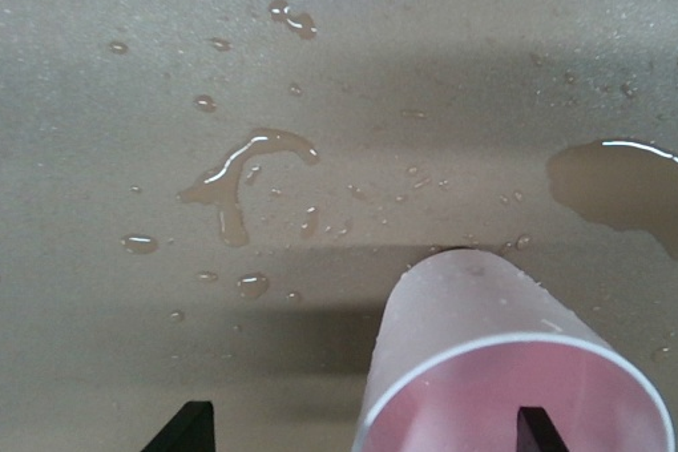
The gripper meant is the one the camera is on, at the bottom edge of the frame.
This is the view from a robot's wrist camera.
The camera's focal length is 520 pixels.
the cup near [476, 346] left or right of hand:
right
